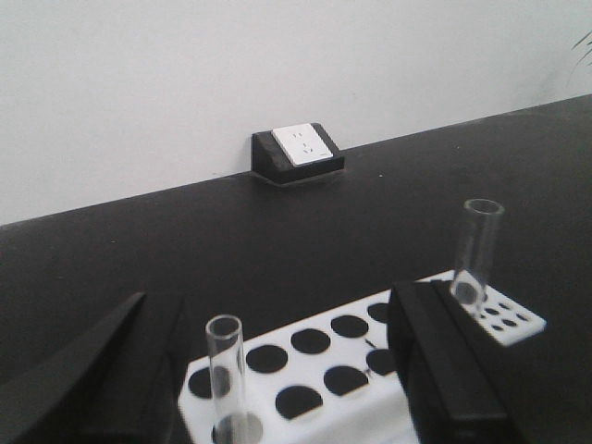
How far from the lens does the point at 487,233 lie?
24.8 cm

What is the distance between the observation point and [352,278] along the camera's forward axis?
50.8 cm

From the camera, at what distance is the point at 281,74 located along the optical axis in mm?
810

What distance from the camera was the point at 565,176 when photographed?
0.811 metres

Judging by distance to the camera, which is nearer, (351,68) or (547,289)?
(547,289)

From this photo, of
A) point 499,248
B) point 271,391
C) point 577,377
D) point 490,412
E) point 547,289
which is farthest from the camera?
point 499,248

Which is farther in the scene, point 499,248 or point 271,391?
point 499,248

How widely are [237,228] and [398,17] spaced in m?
0.586

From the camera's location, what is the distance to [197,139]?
29.81 inches

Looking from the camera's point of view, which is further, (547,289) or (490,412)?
(547,289)

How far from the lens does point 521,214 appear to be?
0.666 meters

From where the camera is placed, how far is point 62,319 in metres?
0.443

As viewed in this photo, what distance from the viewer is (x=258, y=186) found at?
76.5cm

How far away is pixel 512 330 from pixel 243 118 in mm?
594

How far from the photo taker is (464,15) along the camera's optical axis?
1.035 meters

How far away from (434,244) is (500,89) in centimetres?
83.0

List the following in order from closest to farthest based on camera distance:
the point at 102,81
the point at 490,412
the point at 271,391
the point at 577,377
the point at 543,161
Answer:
1. the point at 490,412
2. the point at 271,391
3. the point at 577,377
4. the point at 102,81
5. the point at 543,161

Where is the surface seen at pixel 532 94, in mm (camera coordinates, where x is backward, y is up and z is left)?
(-1334, 311, -714)

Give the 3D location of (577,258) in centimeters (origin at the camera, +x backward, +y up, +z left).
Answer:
(-55.3, -6.8, -35.1)

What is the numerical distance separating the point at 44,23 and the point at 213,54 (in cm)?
23.7

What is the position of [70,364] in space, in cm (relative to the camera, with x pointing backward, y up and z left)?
(-8.2, -2.9, 3.9)

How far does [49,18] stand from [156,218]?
28.9cm

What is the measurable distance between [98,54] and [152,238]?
26.5 cm
